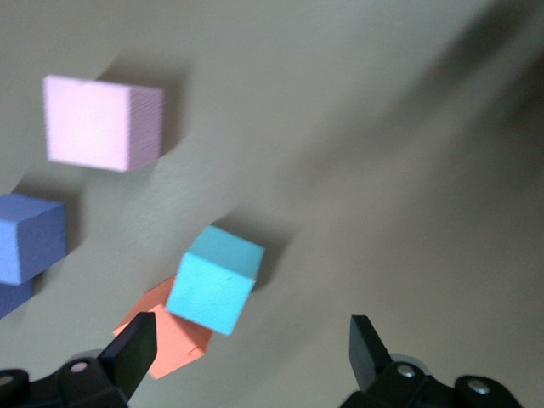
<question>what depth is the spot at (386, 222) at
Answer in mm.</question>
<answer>299</answer>
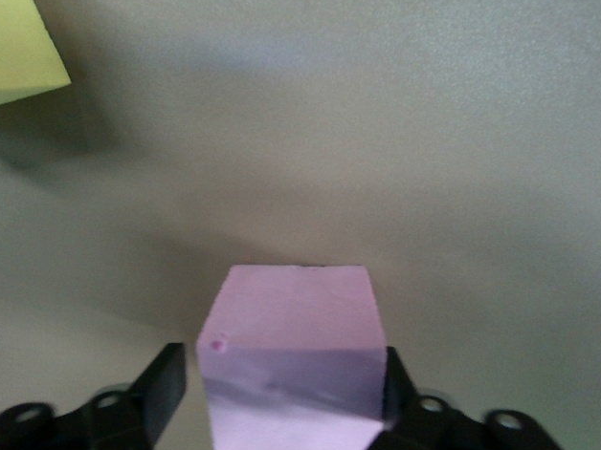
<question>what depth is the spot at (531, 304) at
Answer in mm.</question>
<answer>175</answer>
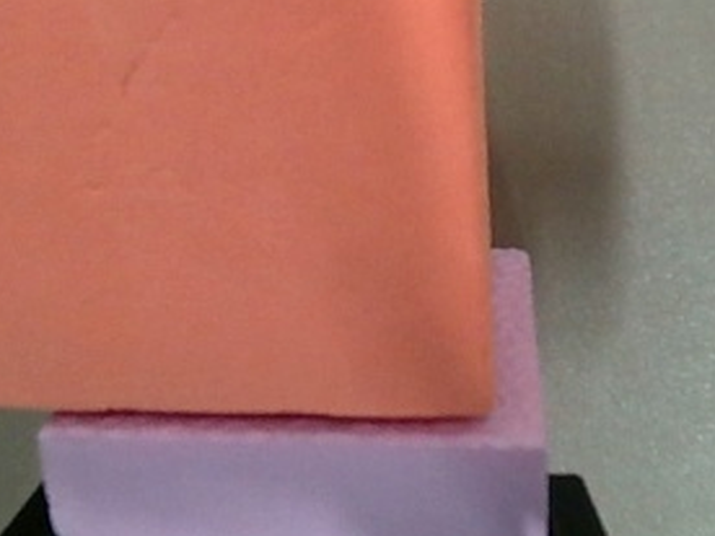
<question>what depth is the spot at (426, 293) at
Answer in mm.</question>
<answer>107</answer>
